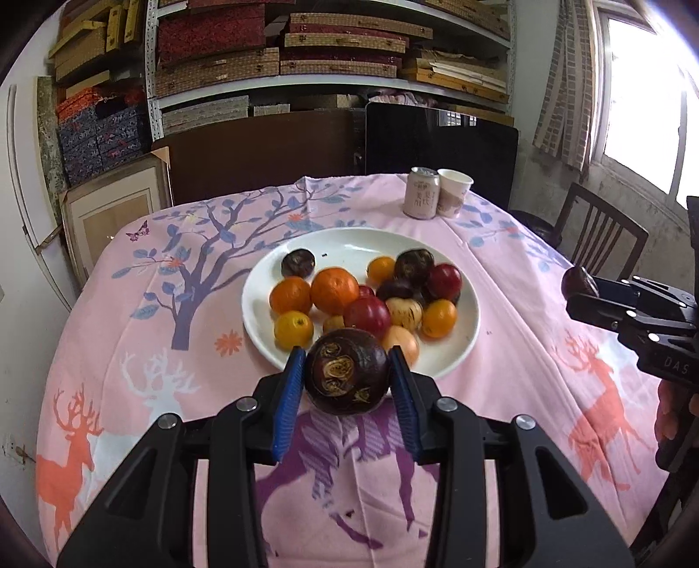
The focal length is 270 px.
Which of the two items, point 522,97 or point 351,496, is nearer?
point 351,496

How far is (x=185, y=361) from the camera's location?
235mm

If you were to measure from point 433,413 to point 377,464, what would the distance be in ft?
0.47

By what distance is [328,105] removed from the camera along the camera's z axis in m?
1.01

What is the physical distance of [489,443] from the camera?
6.0 centimetres

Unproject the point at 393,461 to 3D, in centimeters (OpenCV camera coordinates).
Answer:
(3.8, 13.7, 17.7)

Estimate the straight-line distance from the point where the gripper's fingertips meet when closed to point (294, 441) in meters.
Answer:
0.11

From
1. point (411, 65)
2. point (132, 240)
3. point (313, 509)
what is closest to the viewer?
point (313, 509)

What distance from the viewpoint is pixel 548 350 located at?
0.821ft

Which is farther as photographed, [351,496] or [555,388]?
[555,388]

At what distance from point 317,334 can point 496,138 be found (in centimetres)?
150.8

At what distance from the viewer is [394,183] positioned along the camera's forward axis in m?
0.61

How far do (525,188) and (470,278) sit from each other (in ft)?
4.82

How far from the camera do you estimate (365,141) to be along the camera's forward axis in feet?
3.36

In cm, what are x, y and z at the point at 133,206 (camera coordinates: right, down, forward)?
(-90.0, -34.6, 83.7)

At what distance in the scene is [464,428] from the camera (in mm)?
61

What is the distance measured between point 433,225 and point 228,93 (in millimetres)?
1050

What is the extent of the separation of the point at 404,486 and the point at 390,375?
12.9cm

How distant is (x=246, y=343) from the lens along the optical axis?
25.8 cm

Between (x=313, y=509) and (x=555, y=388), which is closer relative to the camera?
(x=313, y=509)

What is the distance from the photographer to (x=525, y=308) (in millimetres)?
303

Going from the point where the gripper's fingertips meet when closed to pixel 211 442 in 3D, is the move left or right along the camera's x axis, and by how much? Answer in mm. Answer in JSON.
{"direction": "left", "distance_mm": 35}

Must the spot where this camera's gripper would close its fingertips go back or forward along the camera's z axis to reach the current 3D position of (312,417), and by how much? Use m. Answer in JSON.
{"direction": "forward", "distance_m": 0.074}

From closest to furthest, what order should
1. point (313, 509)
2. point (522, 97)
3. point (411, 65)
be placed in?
1. point (313, 509)
2. point (411, 65)
3. point (522, 97)

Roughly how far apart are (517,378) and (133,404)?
390 millimetres

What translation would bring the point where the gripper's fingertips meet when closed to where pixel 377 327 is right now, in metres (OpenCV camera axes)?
(0.026, -0.004, 0.080)

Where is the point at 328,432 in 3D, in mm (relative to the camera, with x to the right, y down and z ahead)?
(-14, 117, 196)
